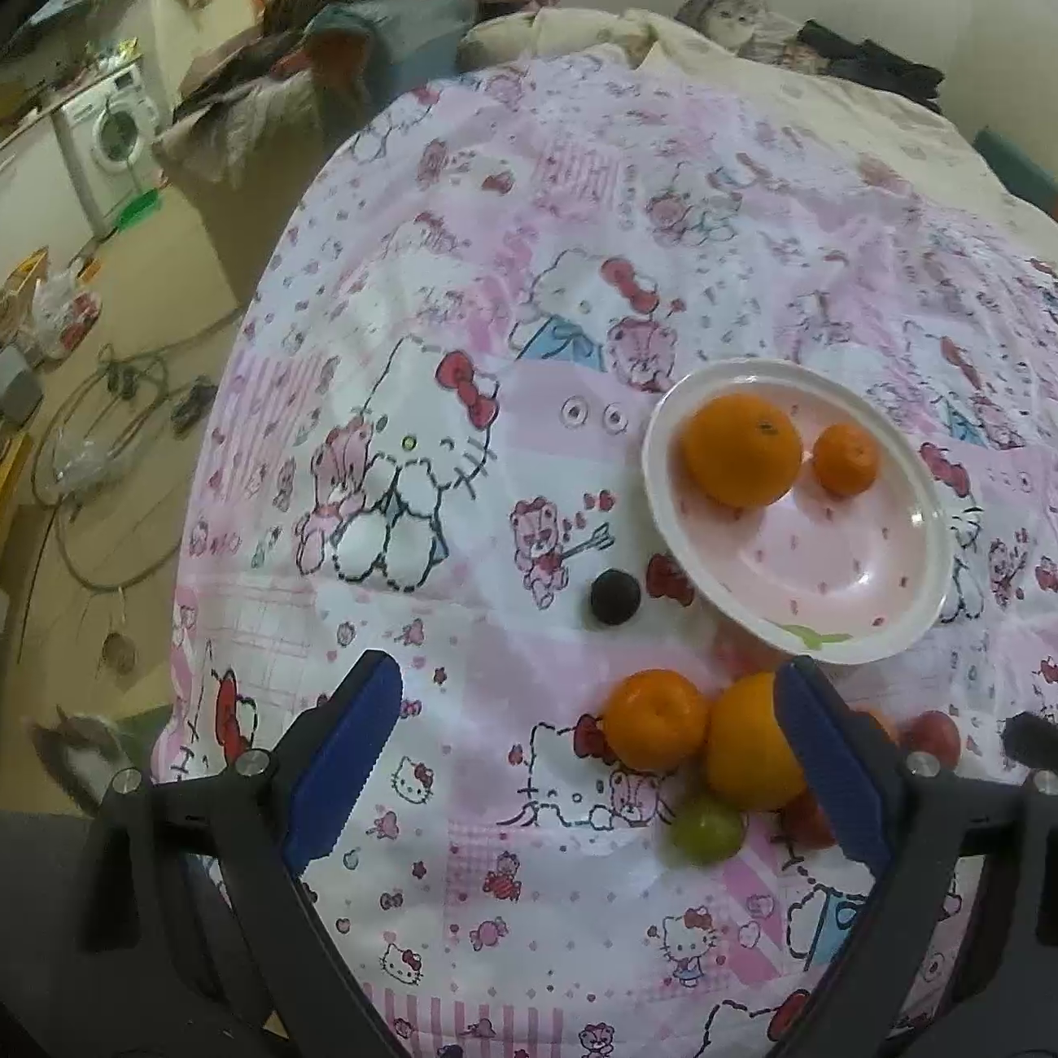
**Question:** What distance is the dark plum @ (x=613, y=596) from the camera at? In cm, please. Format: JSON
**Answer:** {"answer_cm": 22.1}

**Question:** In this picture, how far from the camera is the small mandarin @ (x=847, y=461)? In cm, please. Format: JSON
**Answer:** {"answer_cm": 26.6}

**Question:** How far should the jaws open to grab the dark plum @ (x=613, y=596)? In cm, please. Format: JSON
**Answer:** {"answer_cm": 2.3}

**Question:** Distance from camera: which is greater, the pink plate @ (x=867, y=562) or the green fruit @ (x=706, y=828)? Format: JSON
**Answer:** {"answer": "pink plate"}

